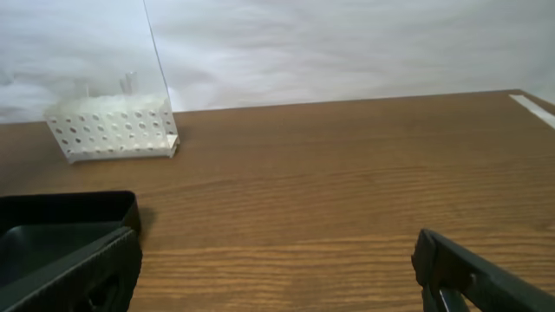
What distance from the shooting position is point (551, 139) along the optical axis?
1.491 ft

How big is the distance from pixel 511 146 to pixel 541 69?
31.6 cm

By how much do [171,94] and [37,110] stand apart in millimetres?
301

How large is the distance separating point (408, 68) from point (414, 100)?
72 millimetres

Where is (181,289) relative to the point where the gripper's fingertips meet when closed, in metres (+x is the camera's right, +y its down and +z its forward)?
(-0.092, 0.097, 0.175)

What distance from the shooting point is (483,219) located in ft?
1.066

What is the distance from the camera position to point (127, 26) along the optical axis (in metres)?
0.535

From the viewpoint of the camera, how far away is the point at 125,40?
548mm

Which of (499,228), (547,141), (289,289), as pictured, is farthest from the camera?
(547,141)

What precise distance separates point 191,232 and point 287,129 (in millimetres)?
277

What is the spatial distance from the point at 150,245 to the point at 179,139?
252 mm

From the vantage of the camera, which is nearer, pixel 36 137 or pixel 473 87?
pixel 36 137

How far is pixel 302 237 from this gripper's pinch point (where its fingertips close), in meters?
0.230

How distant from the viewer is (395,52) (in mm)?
583

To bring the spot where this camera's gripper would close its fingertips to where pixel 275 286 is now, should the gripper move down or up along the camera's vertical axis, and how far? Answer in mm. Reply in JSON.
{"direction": "down", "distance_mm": 92}

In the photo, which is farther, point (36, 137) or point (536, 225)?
point (36, 137)

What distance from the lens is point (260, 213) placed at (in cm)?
35.6

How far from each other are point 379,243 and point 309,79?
402 mm

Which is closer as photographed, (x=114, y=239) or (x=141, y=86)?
(x=114, y=239)

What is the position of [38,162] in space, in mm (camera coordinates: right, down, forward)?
(-412, 6, 488)

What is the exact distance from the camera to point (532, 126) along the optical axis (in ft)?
1.623

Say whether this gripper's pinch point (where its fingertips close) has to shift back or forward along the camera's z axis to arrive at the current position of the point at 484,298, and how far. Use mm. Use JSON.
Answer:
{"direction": "back", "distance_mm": 33}

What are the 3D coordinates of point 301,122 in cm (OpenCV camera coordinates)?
(4.9, -7.1, 55.9)

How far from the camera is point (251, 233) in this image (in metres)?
0.329

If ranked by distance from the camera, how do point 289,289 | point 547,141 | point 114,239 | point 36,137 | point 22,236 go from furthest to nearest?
point 36,137
point 547,141
point 22,236
point 289,289
point 114,239

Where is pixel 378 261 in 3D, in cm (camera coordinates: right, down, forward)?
(10.4, 10.4, 28.8)

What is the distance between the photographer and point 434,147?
458mm
